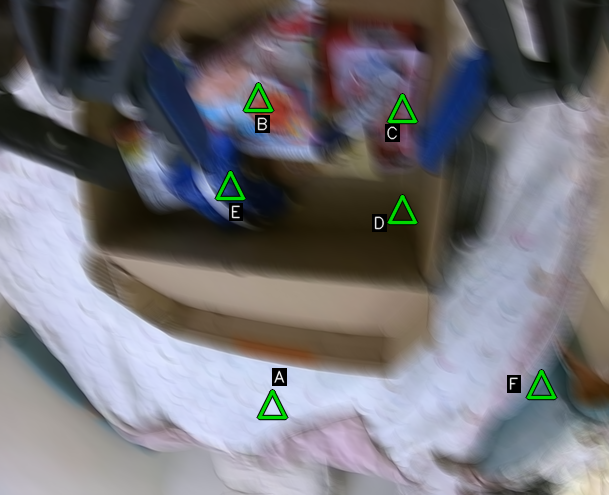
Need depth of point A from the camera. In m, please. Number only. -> 0.574
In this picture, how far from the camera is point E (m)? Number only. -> 0.194
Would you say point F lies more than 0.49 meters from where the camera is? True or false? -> False.
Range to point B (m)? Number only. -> 0.159
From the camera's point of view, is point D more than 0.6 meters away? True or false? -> False.
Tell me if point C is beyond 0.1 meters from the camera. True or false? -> True.
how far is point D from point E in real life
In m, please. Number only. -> 0.149
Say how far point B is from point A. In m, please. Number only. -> 0.611
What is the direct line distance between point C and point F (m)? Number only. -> 0.398
